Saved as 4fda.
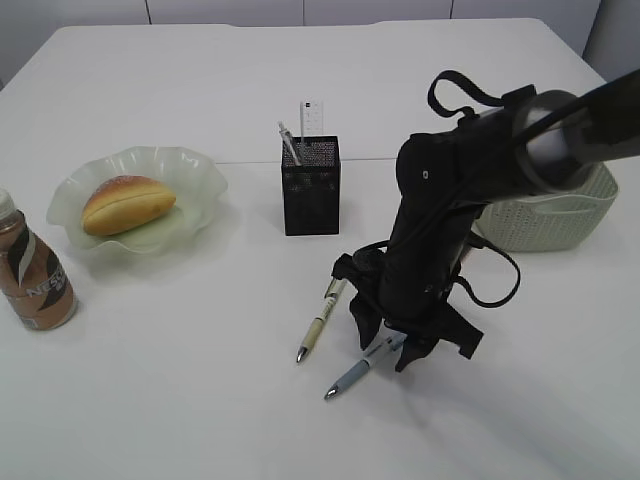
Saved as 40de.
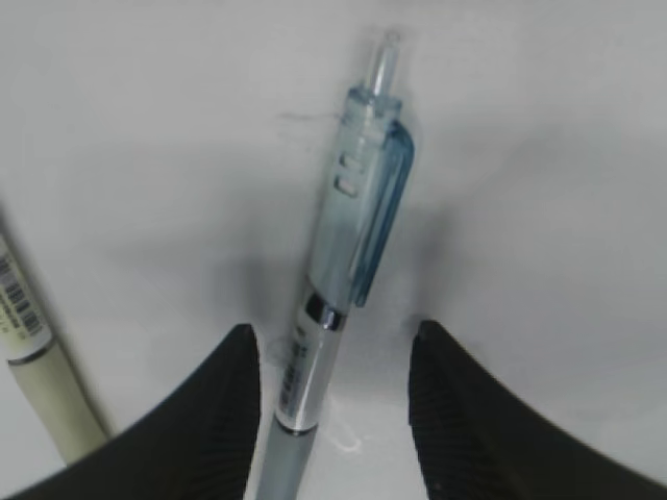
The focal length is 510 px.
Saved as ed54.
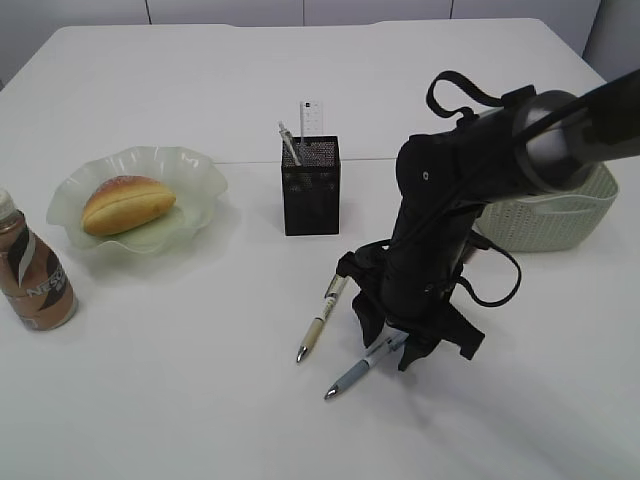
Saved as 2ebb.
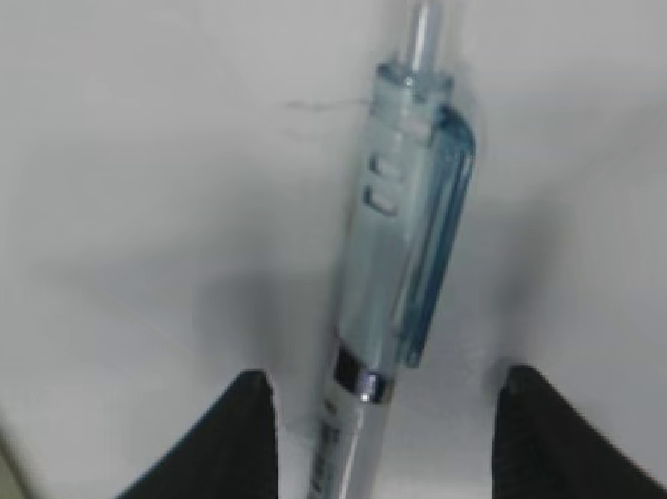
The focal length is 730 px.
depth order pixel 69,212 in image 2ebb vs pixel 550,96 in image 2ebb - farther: pixel 69,212 in image 2ebb
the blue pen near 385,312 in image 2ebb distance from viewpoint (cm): 11.1
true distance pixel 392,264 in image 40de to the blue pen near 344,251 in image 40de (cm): 1.5
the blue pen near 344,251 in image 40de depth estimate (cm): 10.9
